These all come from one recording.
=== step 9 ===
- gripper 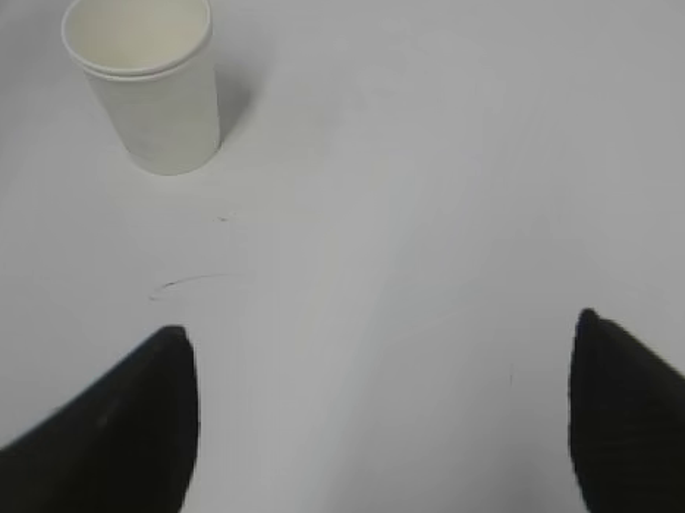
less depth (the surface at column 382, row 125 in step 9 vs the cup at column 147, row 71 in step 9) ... the cup at column 147, row 71 in step 9
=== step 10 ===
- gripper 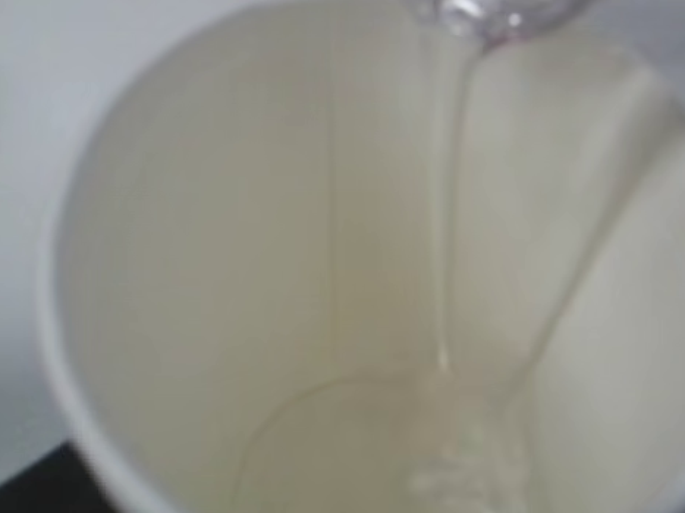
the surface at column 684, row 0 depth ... 298 mm
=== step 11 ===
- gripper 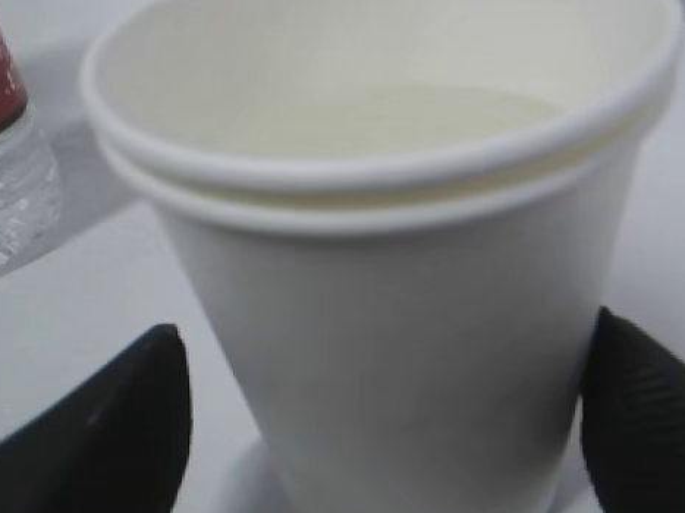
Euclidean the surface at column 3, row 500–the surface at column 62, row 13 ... 380 mm
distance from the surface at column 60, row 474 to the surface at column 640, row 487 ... 73 mm
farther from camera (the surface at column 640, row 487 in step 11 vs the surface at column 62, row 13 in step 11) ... the surface at column 62, row 13 in step 11
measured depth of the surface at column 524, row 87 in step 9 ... 457 mm
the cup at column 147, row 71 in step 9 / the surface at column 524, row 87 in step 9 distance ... 241 mm
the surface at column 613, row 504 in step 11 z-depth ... 108 mm
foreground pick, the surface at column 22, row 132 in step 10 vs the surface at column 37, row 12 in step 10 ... the surface at column 22, row 132 in step 10
